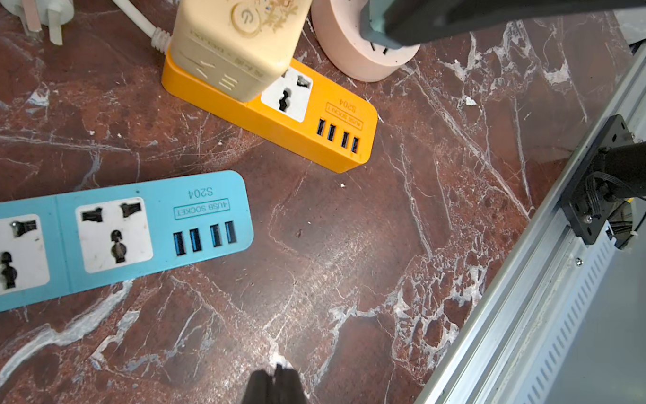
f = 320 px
The scene depth at the blue socket strip at [79, 244] is 14.7 cm.
The segment joining point [134, 51] and the blue socket strip at [79, 244] has a length of 12.7 cm.
Between point [396, 266] and point [264, 279], the one that lies farther from the camera is point [396, 266].
